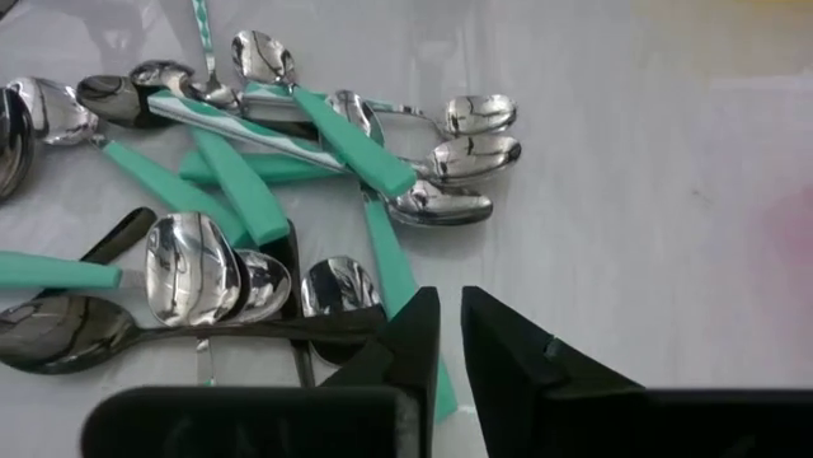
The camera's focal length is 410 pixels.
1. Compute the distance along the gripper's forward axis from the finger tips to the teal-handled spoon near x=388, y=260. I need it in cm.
approximately 9.1 centimetres
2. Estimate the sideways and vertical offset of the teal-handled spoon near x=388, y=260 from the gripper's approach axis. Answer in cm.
left: 2.1 centimetres, then down: 2.9 centimetres
